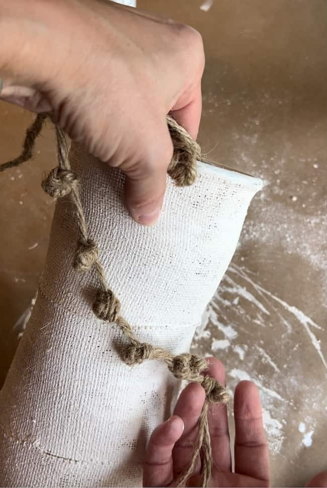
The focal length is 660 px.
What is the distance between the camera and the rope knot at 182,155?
35.6 centimetres.
